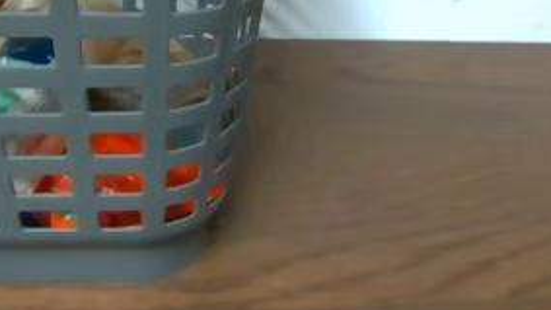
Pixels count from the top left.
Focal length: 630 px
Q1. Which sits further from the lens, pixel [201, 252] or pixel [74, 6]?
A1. pixel [201, 252]

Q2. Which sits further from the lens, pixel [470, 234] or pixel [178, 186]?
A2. pixel [470, 234]

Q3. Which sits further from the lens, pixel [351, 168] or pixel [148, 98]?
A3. pixel [351, 168]

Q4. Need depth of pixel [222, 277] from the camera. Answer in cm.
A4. 35.1

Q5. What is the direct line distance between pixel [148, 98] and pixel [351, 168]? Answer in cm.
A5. 21.9

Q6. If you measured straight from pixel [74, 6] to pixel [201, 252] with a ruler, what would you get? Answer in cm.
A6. 17.8

